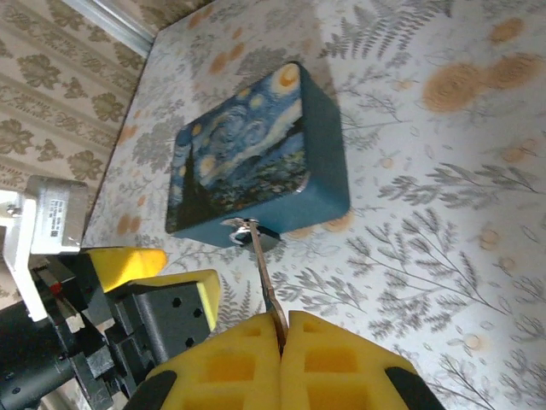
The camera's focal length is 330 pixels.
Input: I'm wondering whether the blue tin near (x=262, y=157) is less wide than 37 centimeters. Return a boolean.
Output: true
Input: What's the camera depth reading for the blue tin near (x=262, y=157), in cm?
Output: It's 27.8 centimeters away.
